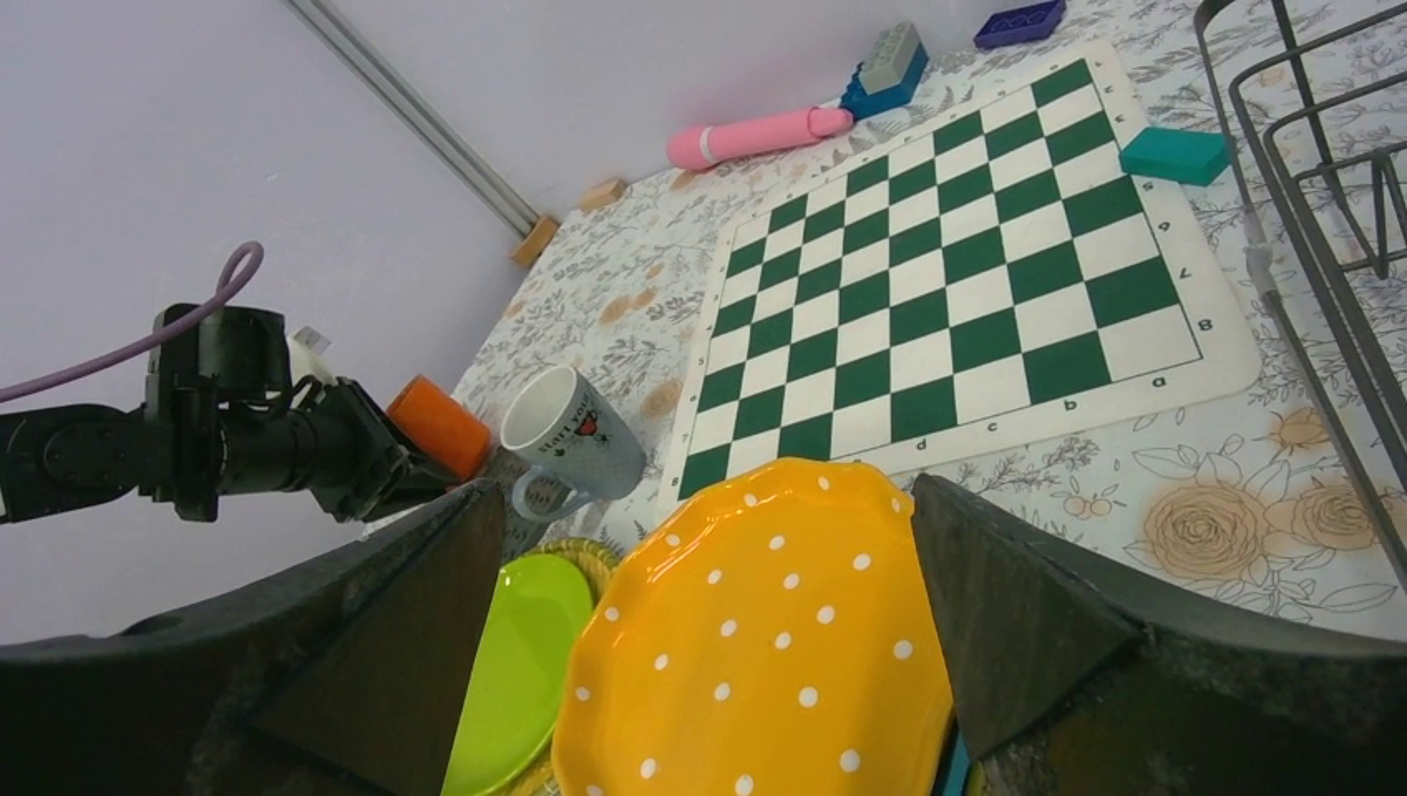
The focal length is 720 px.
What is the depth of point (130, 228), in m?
0.693
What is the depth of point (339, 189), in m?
0.843
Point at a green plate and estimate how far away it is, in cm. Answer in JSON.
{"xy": [540, 612], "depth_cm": 45.3}
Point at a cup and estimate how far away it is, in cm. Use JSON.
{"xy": [564, 430], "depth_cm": 45.2}
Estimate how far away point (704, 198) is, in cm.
74.3
